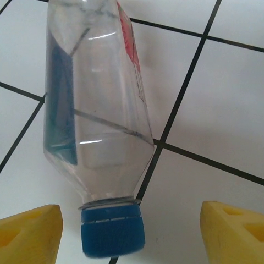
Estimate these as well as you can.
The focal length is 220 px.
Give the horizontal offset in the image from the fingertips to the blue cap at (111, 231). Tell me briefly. That's 0.3 inches left.
